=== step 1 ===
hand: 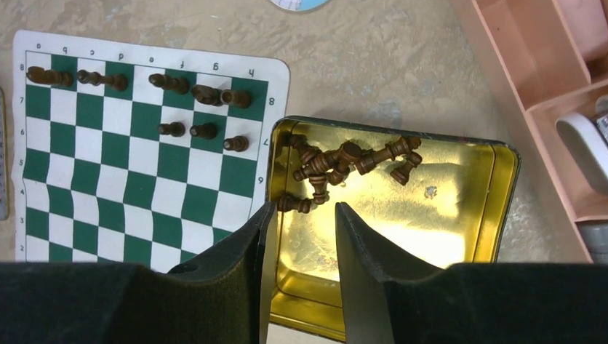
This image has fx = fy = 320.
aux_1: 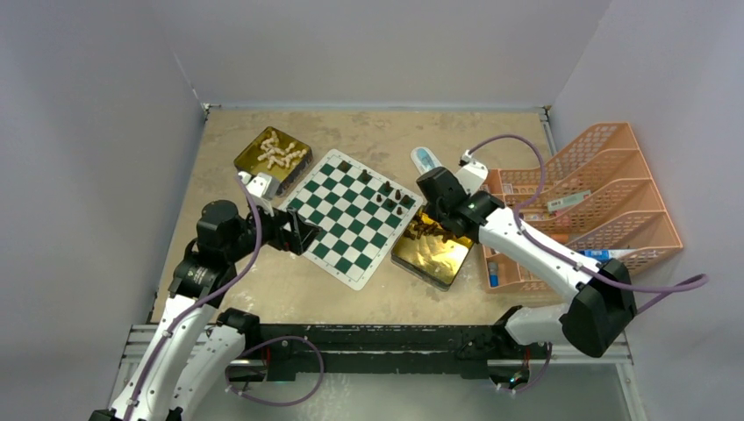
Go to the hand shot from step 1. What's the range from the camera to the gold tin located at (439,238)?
26 centimetres
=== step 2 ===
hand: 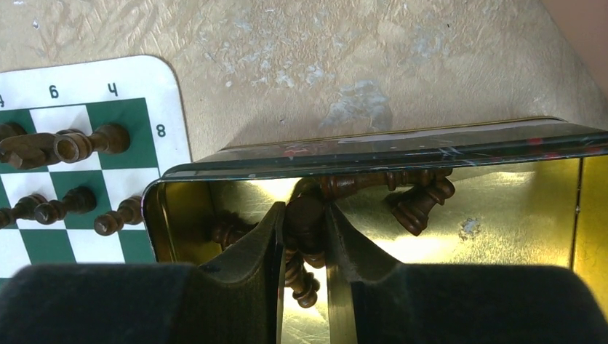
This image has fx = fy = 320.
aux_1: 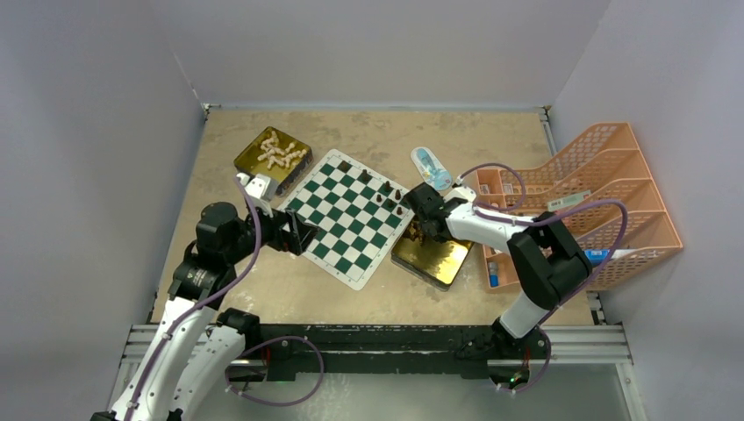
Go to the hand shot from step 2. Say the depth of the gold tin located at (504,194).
14 centimetres
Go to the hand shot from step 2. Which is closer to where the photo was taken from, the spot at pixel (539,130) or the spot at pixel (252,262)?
the spot at pixel (252,262)
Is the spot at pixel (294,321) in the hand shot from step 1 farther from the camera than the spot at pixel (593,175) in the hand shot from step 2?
yep
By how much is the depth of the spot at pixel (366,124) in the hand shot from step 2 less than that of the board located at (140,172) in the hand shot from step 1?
19 centimetres
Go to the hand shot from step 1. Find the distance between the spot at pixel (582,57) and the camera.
19 centimetres
